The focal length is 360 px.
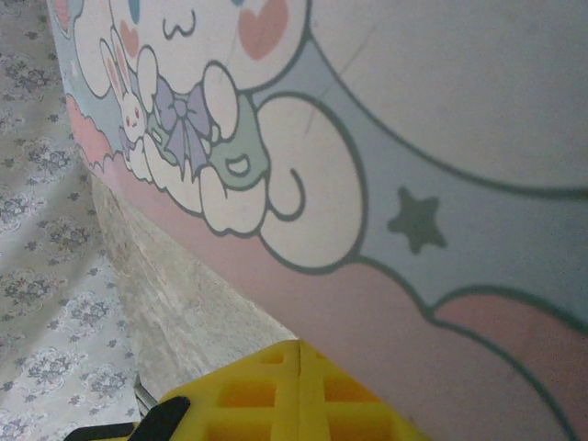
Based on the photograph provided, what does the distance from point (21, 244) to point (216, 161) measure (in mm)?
554

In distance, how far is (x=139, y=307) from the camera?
419mm

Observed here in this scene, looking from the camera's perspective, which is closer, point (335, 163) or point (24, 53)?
point (335, 163)

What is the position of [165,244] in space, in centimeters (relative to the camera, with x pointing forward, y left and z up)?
(30.0, 10.8, -2.0)

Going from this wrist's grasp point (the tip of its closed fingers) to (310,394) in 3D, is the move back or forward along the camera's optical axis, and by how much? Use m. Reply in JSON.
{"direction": "back", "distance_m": 0.030}

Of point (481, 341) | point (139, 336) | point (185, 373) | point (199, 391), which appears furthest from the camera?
point (139, 336)

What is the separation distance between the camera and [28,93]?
1.637 feet

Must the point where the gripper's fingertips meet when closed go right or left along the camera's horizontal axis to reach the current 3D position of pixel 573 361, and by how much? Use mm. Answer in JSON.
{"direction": "right", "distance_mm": 26}

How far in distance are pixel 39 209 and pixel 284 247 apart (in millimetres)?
568

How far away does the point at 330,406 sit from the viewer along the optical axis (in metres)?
0.06

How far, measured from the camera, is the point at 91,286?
538 millimetres

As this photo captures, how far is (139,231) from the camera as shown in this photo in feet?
1.15

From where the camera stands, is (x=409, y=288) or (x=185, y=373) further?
(x=185, y=373)

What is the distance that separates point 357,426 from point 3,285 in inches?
22.76

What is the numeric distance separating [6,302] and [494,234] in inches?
23.92

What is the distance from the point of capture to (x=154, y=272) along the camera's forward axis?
0.34 metres

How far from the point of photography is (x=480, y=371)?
0.136 feet

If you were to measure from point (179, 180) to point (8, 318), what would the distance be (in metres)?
0.55

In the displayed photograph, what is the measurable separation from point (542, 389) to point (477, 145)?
0.086 feet

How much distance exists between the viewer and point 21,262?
1.597ft

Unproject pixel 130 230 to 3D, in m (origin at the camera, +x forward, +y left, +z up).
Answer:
(0.373, 0.173, -0.010)

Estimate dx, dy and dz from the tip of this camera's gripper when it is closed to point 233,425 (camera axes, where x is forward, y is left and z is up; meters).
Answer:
(-0.035, 0.011, 0.002)

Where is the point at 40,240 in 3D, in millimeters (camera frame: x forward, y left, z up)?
(501, 359, -27)

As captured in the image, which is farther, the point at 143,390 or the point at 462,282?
the point at 143,390

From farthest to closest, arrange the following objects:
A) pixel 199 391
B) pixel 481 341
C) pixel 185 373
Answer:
pixel 185 373
pixel 199 391
pixel 481 341

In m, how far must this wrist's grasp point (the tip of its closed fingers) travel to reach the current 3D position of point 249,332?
0.14

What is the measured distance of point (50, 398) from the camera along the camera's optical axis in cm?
50.1
